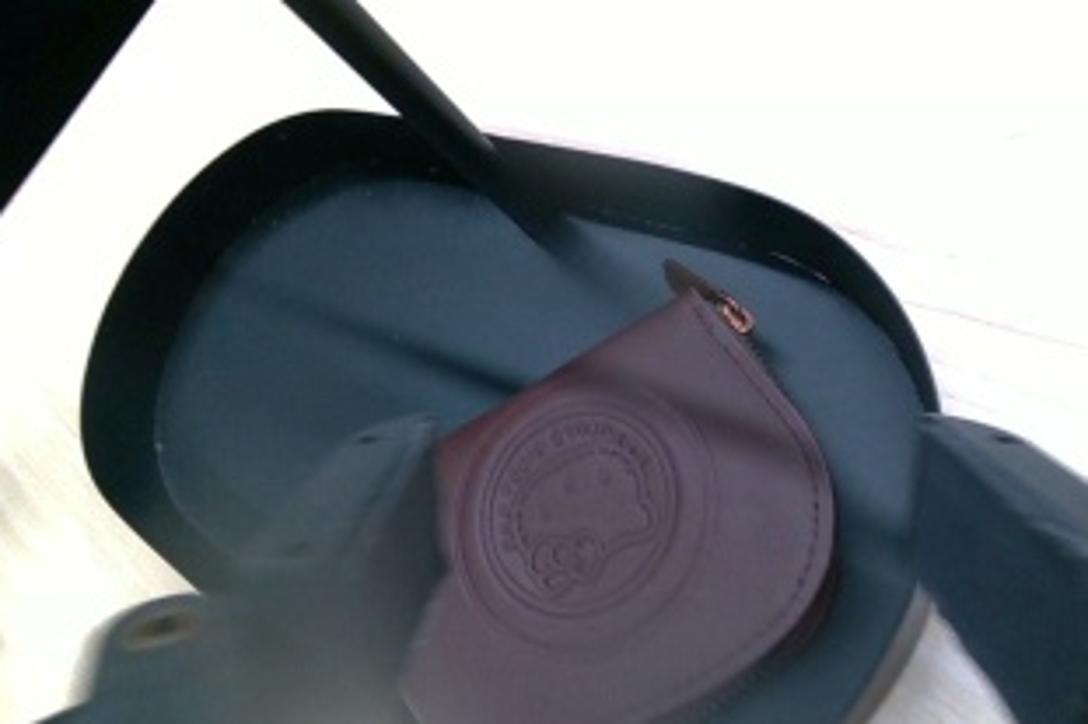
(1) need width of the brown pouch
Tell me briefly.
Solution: 10.5 centimetres
